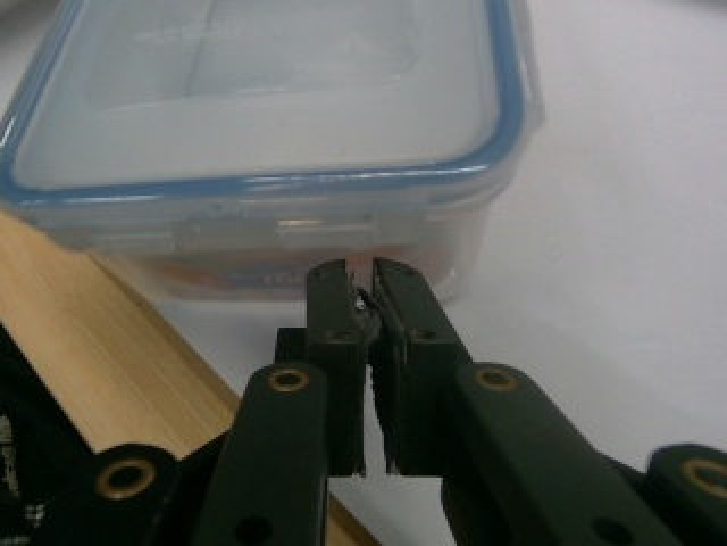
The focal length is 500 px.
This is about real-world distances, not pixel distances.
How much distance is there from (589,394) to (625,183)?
0.236 feet

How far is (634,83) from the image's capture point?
0.609 feet

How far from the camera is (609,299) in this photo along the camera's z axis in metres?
0.150

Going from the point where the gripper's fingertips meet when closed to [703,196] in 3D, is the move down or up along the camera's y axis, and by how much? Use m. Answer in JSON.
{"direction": "up", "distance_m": 0.030}

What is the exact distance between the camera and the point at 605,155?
17.3 cm

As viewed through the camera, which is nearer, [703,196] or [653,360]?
[653,360]

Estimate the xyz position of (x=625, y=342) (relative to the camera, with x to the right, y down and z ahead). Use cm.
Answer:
(7.2, 1.9, 14.4)

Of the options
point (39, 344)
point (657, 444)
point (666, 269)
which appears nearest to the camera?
point (657, 444)

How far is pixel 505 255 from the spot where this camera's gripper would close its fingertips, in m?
0.067

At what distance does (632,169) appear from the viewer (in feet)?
0.555

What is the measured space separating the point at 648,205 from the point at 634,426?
0.228 feet

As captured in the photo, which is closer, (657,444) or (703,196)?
(657,444)

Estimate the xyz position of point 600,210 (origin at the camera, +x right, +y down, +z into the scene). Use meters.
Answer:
(0.075, -0.020, 0.164)

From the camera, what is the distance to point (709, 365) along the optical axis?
13.9 cm

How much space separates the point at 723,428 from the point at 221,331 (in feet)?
0.461

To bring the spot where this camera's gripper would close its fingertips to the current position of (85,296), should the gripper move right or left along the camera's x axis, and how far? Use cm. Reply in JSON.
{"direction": "left", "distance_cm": 10.4}

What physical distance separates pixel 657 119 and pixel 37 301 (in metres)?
0.236

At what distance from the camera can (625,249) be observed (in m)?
0.157

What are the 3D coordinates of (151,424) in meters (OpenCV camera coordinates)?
(-0.068, 0.049, 0.153)

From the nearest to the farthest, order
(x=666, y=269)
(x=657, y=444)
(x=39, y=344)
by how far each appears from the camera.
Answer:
(x=657, y=444)
(x=666, y=269)
(x=39, y=344)

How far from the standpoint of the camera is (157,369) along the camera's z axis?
161 mm

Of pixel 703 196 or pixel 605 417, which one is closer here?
pixel 605 417

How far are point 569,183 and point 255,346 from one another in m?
0.116

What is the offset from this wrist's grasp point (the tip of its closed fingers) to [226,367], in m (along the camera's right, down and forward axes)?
(-0.042, 0.024, 0.041)

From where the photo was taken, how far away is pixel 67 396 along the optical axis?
16.2cm

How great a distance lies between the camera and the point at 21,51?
0.796 ft

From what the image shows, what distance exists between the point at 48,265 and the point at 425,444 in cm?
17.8
